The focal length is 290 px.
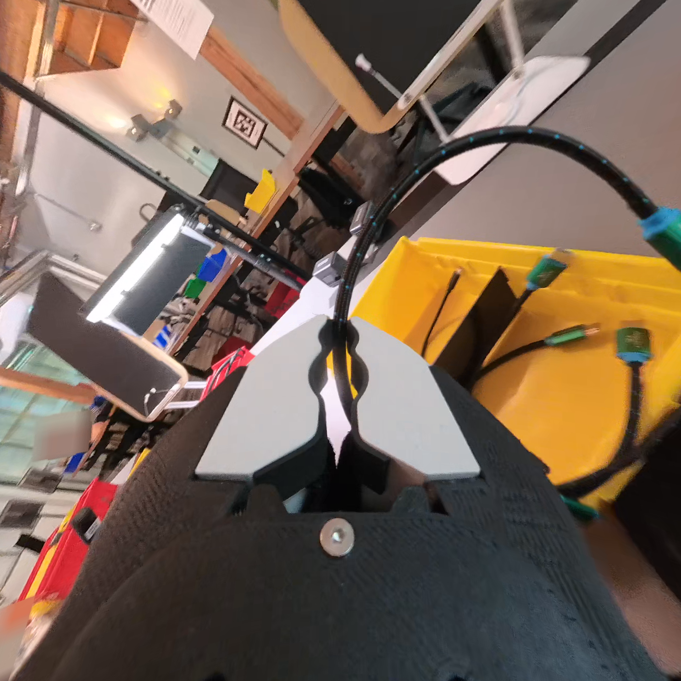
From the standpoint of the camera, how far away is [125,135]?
12.929 ft

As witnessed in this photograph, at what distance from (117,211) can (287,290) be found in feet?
12.506

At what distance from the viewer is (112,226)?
444.9 cm

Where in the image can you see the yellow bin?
(575, 401)

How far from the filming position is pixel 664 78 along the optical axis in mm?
327

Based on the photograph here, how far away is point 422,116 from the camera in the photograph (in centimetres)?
184.7

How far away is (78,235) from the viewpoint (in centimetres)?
446.8

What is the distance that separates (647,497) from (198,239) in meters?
0.738

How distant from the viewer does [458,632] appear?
40 mm

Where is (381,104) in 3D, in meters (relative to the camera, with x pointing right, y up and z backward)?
(0.067, 0.381, -0.460)

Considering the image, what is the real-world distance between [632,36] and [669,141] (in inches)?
8.86

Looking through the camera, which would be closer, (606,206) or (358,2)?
(606,206)

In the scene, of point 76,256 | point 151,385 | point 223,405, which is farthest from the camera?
point 76,256

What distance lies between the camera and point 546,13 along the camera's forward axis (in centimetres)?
173.2

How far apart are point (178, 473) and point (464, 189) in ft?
1.917

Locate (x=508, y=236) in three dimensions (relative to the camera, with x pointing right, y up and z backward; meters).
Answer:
(0.230, 0.143, -0.392)

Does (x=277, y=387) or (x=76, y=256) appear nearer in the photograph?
(x=277, y=387)

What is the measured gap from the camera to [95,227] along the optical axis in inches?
174.18
